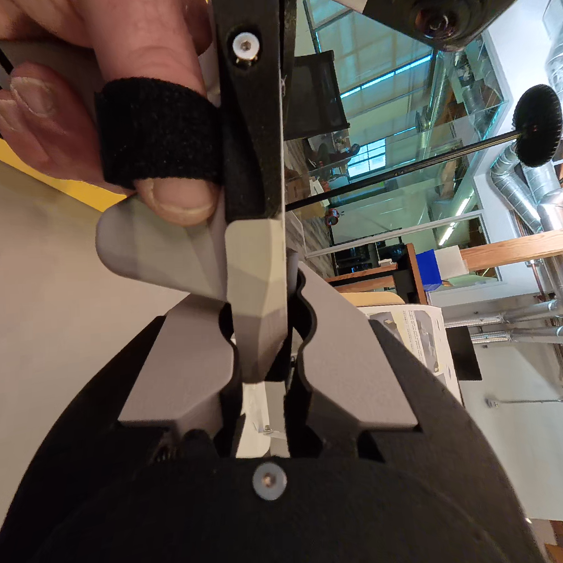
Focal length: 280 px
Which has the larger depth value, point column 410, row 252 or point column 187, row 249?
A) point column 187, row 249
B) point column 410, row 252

B) point column 410, row 252

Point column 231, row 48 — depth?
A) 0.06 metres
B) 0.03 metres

A) 0.06 metres

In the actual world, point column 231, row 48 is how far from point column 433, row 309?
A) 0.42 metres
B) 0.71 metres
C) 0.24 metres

B) 0.71 metres

